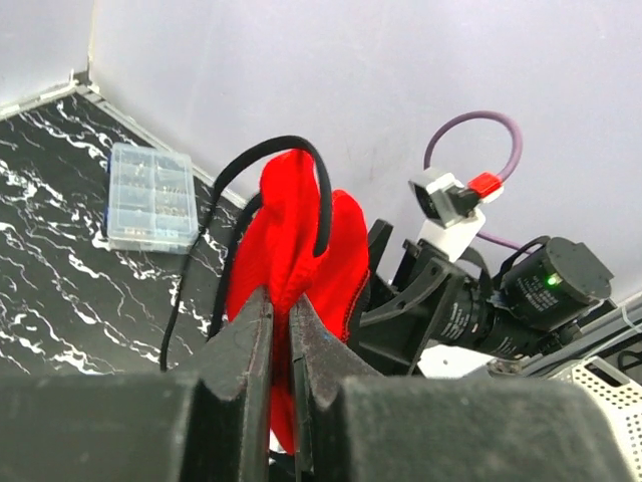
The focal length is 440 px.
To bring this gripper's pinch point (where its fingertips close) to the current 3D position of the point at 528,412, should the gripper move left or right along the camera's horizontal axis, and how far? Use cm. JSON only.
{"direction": "right", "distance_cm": 2.9}

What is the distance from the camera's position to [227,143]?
0.81 metres

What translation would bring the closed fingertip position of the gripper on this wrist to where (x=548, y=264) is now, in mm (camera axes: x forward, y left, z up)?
(177, -178, 2)

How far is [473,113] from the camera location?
0.62m

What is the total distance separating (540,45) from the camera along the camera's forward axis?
55.2 centimetres

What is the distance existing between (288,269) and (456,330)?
0.27m

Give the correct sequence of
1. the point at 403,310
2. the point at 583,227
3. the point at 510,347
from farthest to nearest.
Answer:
the point at 583,227
the point at 510,347
the point at 403,310

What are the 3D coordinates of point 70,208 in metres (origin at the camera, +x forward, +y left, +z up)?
(0.642, 0.388, 0.051)

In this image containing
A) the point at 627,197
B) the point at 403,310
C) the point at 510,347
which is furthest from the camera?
the point at 627,197

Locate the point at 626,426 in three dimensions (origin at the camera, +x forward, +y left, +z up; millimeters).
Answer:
(883, -596, -363)

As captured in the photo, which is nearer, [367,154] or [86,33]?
[367,154]

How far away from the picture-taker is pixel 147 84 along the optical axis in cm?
81.4

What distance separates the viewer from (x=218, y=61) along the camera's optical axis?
0.73m

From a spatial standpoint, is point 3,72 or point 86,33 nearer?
point 3,72

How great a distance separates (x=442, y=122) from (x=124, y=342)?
0.54m

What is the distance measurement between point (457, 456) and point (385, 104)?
67.4cm

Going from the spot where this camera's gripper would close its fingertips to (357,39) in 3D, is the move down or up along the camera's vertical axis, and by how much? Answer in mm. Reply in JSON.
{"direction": "up", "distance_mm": 307}

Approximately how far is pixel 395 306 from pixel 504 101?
418 millimetres

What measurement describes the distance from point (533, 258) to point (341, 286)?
0.799ft

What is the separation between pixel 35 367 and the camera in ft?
1.59

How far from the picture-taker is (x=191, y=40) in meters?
0.73

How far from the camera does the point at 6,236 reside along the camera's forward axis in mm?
567

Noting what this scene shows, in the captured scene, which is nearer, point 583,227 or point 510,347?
point 510,347

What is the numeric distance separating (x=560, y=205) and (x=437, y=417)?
70.5 centimetres

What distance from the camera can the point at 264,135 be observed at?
77.3 cm

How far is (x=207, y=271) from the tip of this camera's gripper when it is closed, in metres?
0.56

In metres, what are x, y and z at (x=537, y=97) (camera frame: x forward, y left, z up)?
(0.584, -0.280, 0.186)
